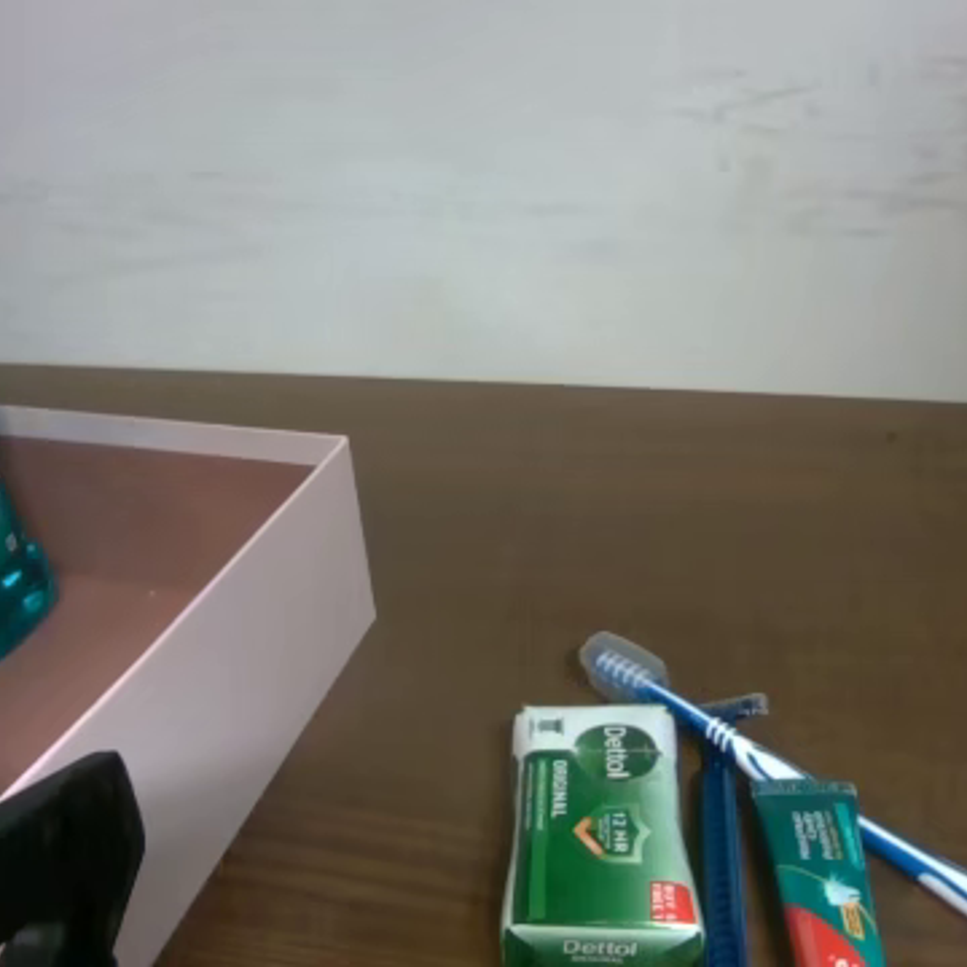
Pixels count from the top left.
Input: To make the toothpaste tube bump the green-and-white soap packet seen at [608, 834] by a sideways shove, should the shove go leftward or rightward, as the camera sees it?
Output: Leftward
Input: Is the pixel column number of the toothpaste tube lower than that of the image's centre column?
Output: No
